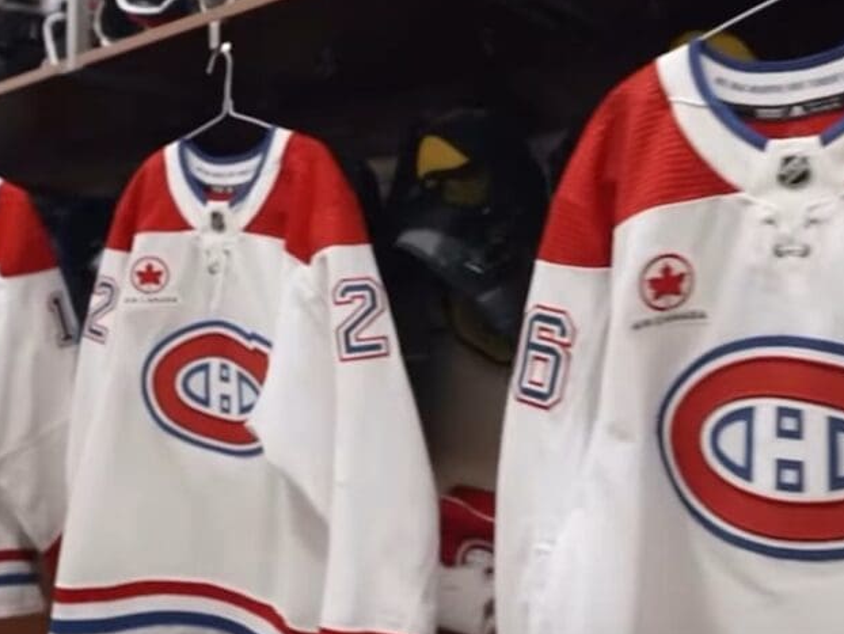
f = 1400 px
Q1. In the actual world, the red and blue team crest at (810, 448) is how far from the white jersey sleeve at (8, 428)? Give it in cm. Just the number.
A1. 121

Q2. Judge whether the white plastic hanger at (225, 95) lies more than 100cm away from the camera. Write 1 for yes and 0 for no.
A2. 1

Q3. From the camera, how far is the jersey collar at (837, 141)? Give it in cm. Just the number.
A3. 138

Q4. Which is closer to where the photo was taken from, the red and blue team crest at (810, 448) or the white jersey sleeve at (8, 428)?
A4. red and blue team crest

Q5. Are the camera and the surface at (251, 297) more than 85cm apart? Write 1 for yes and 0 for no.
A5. 1

